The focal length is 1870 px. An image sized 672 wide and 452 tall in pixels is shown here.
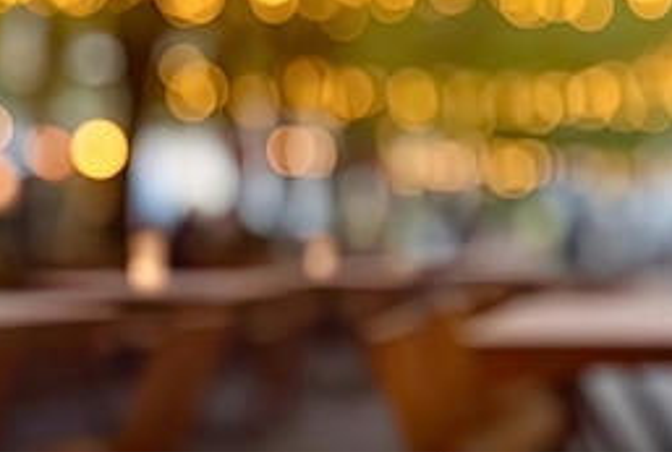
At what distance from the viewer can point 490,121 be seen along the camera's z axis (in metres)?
30.4

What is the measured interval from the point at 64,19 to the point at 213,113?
2.16 m

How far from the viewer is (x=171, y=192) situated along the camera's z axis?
1353 inches

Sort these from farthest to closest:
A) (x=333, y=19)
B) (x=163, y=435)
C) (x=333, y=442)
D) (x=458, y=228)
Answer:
(x=458, y=228) → (x=333, y=19) → (x=333, y=442) → (x=163, y=435)

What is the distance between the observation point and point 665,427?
5.19m

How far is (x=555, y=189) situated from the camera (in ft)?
151

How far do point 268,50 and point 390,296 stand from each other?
8.13 m

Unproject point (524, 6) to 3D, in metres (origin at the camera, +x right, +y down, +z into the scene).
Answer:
(1.93, -2.26, 19.16)

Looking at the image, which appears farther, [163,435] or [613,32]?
[613,32]

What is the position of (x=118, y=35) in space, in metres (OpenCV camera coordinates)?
(-1.46, -1.29, 12.82)

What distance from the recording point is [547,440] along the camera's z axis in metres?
4.81

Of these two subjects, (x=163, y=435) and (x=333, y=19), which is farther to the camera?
(x=333, y=19)

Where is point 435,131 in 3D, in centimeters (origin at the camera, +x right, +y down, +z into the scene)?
(189, -180, 3569)

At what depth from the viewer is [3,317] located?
18.0 ft

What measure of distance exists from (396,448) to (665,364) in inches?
153

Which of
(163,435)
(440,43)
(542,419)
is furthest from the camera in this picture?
(440,43)

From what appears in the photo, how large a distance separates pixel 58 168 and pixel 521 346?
25964mm

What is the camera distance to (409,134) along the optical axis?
116ft

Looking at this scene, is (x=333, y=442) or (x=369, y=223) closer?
(x=333, y=442)

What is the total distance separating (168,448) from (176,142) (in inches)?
1145

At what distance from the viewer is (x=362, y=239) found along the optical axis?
84.0ft

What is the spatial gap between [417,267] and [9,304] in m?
6.81

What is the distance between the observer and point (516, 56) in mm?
24026
